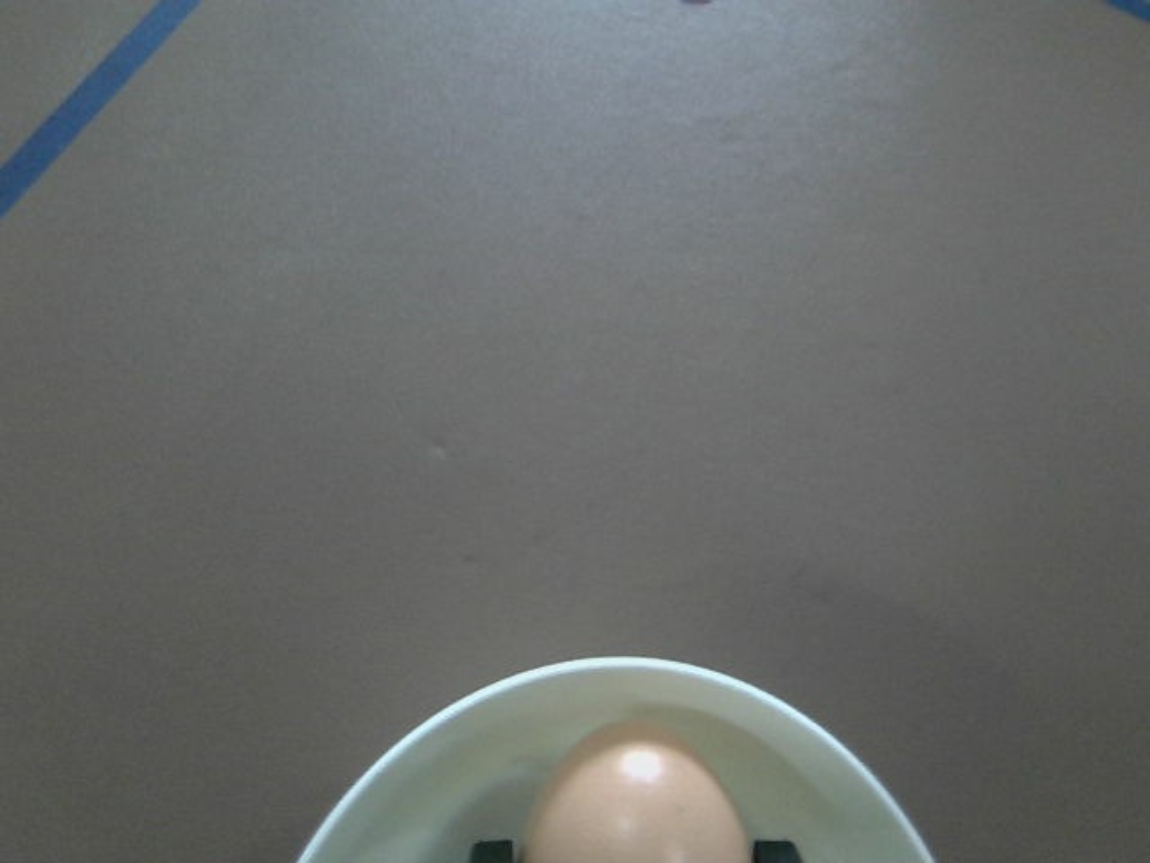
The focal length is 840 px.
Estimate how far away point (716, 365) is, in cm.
25.5
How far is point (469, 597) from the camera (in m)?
0.220
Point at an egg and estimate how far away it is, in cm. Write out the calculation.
Location: (629, 799)
Opposite edges: (541, 791), (725, 791)
Size in the image = 725 - 541 = 184 px
Actual size ≈ 3.6 cm
Depth = focal length × actual size / size in the image = 840 × 3.6 / 184 = 16.4 cm
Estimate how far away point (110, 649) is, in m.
0.206
